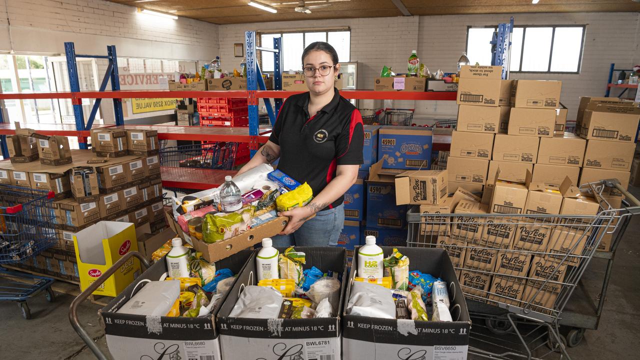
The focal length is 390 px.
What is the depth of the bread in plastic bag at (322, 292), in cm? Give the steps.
Edge pixels: (333, 276), (333, 315)
Actual size ≈ 15.2 cm
Size in pixels = 315 − 276 = 39 px
Depth = focal length × actual size ÷ size in pixels = 390 × 15.2 ÷ 39 = 152.0 cm
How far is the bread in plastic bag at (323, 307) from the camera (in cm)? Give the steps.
Edge pixels: (326, 297), (326, 317)
Actual size ≈ 7.0 cm
Size in pixels = 317 − 297 = 20 px
Depth = focal length × actual size ÷ size in pixels = 390 × 7.0 ÷ 20 = 136.5 cm
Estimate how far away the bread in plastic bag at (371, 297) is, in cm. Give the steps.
Edge pixels: (347, 304), (395, 304)
Actual size ≈ 16.5 cm
Size in pixels = 395 − 347 = 48 px
Depth = focal length × actual size ÷ size in pixels = 390 × 16.5 ÷ 48 = 134.1 cm
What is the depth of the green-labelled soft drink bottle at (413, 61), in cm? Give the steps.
Edge pixels: (413, 49), (413, 75)
Actual size ≈ 26.0 cm
Size in pixels = 75 − 49 = 26 px
Depth = focal length × actual size ÷ size in pixels = 390 × 26.0 ÷ 26 = 390.0 cm
